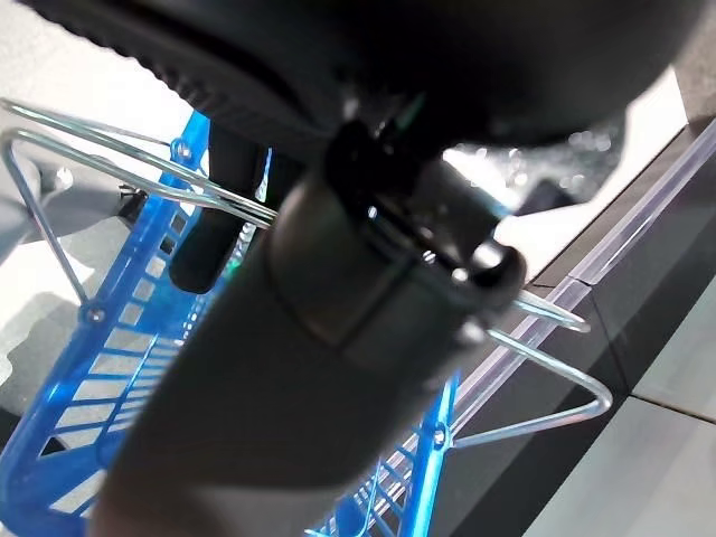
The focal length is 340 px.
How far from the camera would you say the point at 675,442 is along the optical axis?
59.8cm

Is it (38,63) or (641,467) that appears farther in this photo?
(641,467)

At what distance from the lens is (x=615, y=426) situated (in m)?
0.679

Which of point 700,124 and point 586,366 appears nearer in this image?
point 586,366

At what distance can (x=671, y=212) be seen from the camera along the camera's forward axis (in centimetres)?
72.8

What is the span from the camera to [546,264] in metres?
0.761

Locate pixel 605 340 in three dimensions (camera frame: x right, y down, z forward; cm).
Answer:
(48.9, 11.6, 66.7)

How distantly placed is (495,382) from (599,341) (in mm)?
273

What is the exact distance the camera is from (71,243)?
1.364 feet

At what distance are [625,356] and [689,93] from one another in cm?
81.7

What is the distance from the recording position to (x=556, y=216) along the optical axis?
0.761 meters

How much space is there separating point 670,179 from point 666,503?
67.7cm

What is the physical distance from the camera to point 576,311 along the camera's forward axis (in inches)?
24.56

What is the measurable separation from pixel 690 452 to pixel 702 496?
8.1 cm

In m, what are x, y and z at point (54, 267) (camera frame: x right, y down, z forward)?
(-0.386, -0.019, 0.412)

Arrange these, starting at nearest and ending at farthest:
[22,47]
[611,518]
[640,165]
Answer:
1. [22,47]
2. [611,518]
3. [640,165]

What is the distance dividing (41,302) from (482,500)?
711mm

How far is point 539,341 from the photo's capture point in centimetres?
58.8

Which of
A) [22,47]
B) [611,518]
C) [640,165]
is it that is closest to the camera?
[22,47]

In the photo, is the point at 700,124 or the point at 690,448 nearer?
the point at 690,448

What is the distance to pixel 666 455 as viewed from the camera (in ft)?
1.927

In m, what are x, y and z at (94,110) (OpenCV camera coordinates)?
(-0.344, -0.222, 0.422)

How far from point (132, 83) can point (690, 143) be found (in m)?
1.225
